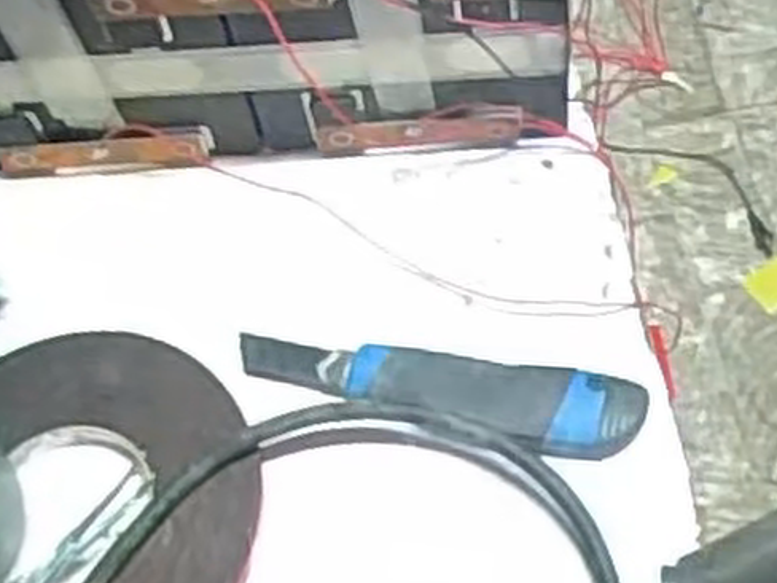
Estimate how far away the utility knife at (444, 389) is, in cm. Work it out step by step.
Edges: (242, 366), (646, 417)
True size parallel to the image plane: about 19.2 cm
Size in the image = sqrt((646 - 242)^2 + (417 - 366)^2) = 407 px
Focal length: about 1260 px
Distance = focal length * true size / size in the image = 1260 * 19.2 / 407 = 59.4 cm
